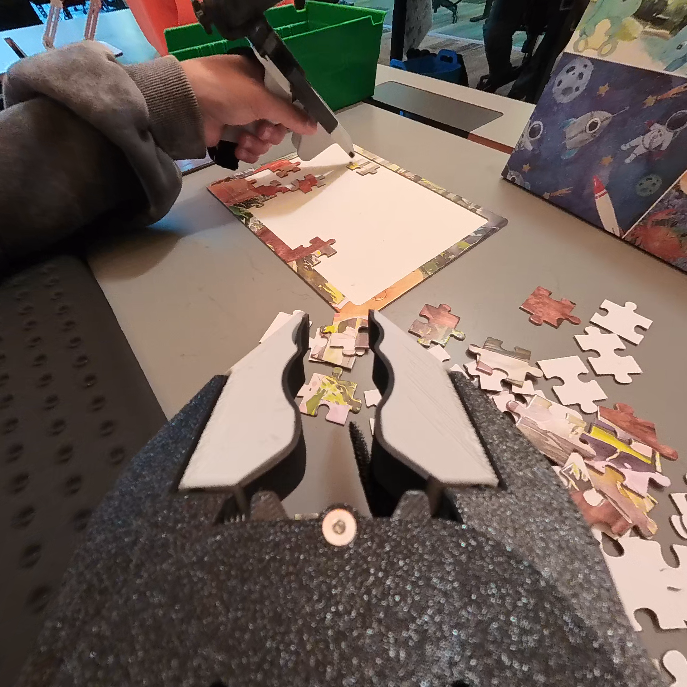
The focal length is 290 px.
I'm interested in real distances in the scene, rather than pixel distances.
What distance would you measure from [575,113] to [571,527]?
1.270ft

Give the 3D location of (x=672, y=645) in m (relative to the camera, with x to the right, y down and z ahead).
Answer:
(0.147, 0.135, 0.129)

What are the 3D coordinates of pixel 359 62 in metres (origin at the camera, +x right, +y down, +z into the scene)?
(0.026, -0.456, 0.469)

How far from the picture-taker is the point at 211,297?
0.264m

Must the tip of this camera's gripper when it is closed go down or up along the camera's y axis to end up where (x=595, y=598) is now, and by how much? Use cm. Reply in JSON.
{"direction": "down", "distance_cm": 5.6}

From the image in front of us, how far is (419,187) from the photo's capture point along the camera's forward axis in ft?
1.157

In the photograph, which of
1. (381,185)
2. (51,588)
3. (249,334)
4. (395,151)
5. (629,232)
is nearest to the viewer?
(51,588)

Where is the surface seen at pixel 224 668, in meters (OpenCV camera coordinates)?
(-0.016, 0.042, 0.038)

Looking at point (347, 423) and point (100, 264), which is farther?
point (100, 264)

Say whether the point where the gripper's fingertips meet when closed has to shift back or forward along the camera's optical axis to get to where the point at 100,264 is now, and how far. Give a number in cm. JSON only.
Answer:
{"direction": "forward", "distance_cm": 14.5}

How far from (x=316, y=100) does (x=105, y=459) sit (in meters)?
0.352

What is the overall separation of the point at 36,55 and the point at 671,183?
1.692 ft

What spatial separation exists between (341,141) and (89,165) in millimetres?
251

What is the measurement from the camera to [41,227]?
25.1 centimetres

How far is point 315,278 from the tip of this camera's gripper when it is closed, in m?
0.130

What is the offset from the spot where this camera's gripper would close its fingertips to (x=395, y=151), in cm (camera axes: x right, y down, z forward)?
(7.4, -25.6, 25.5)

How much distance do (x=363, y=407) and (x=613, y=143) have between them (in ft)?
1.091

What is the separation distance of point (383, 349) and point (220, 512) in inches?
2.71

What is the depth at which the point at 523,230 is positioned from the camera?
29.7 centimetres

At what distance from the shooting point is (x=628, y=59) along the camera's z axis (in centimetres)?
24.2

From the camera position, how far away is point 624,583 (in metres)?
0.140

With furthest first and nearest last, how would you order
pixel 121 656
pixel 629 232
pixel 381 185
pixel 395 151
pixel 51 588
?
pixel 395 151, pixel 381 185, pixel 629 232, pixel 51 588, pixel 121 656

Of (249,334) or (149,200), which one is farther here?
(149,200)

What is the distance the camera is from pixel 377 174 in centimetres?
37.5

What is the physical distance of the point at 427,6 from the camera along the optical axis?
2.034m

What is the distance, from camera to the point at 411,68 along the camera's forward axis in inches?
75.35

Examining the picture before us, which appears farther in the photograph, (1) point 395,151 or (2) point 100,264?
(1) point 395,151
